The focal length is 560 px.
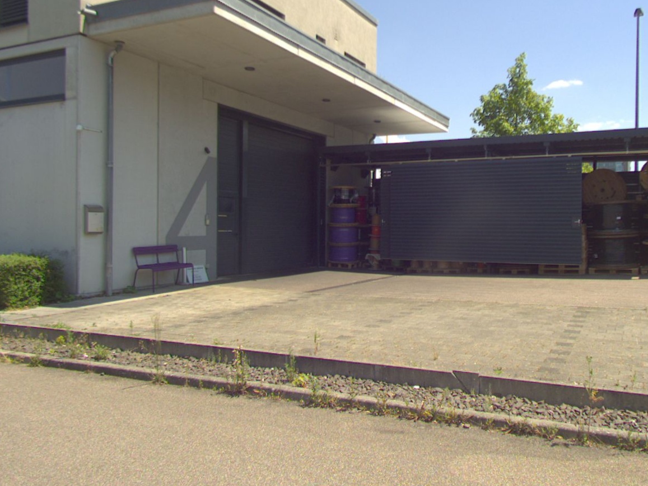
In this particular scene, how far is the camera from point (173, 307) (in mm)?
9665

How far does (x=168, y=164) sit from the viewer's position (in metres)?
12.4

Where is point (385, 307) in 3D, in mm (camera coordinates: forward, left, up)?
(9161, -1020, -1020)

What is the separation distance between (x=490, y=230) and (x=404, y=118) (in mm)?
4655

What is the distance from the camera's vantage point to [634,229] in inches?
537

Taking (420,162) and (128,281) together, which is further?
(420,162)

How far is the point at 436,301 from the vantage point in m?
9.75

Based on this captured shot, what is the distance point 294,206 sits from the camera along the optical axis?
17.3 meters

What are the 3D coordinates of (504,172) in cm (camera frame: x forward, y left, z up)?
(1446, -482, 183)

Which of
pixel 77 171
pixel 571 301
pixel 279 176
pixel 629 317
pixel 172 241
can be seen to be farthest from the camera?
pixel 279 176

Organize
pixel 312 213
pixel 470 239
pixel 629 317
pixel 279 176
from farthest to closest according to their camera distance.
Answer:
1. pixel 312 213
2. pixel 279 176
3. pixel 470 239
4. pixel 629 317

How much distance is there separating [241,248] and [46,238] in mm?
4961

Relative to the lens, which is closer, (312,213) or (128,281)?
(128,281)

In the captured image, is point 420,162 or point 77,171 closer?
point 77,171

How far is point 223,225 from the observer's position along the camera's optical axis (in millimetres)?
14558

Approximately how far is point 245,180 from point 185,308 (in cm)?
606

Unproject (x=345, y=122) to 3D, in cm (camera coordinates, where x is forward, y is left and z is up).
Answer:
(1809, -72, 381)

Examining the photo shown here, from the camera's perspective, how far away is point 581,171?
13.5m

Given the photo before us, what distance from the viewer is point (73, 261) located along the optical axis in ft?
35.0

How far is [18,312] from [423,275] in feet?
32.5

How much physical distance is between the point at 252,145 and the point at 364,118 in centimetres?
389

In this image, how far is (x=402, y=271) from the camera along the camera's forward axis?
57.2 feet

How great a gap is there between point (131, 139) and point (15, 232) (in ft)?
9.06
